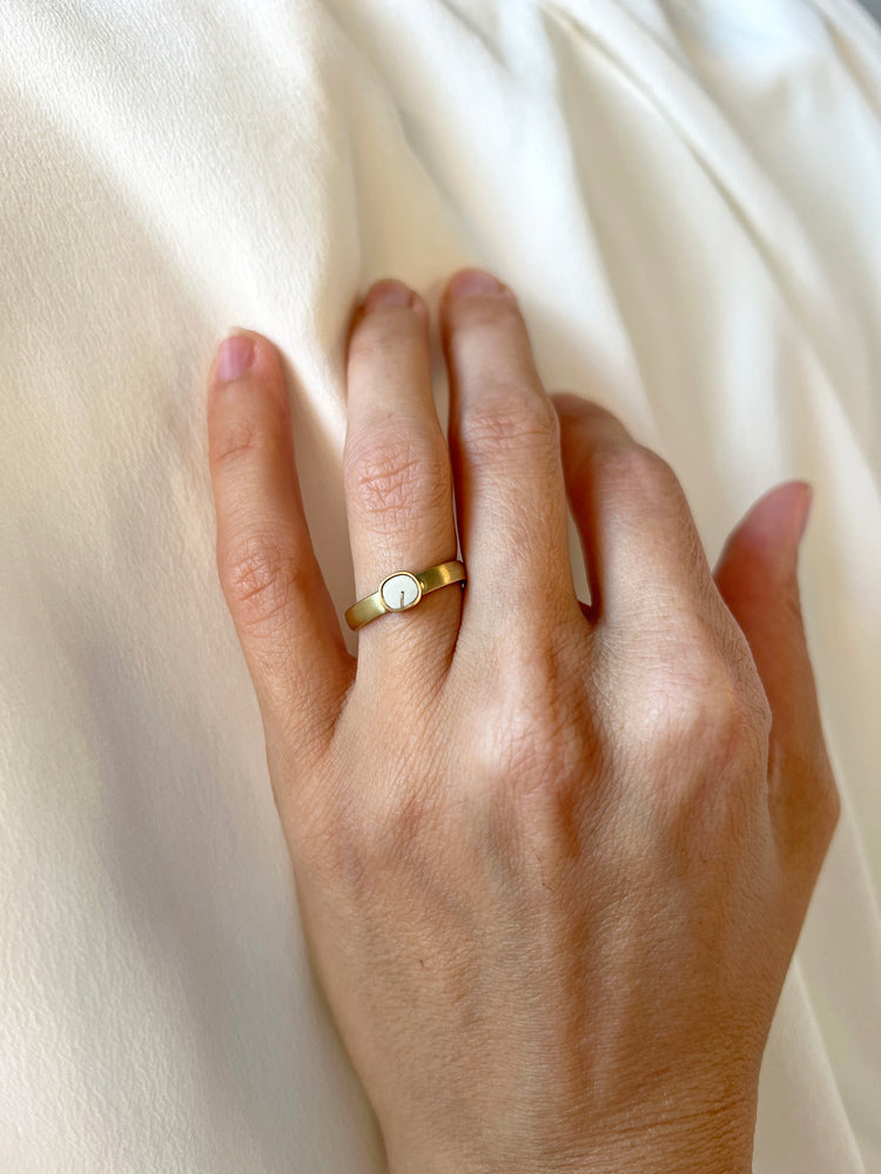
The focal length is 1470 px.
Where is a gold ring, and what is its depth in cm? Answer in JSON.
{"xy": [403, 592], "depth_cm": 22.6}
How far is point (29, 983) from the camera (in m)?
0.210
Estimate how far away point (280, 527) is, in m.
0.233
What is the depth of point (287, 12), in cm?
24.8
